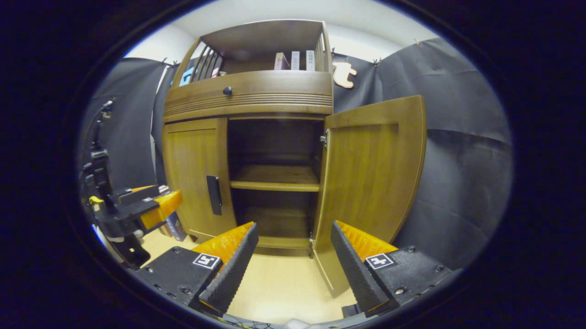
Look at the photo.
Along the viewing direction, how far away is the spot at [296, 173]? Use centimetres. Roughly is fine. approx. 52 cm
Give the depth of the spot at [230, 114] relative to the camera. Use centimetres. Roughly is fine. approx. 35 cm
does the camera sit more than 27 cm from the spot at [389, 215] no
